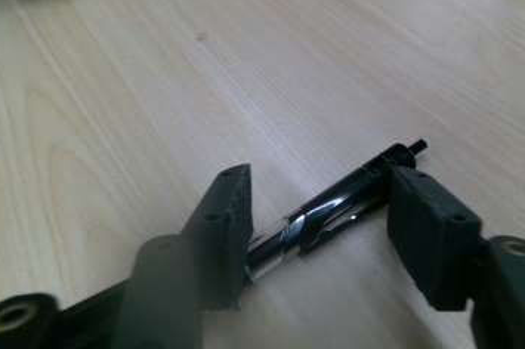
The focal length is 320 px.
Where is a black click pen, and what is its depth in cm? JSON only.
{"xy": [358, 194], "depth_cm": 10.4}
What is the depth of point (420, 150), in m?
0.122
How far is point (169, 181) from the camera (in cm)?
12.3
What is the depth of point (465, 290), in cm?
7.0
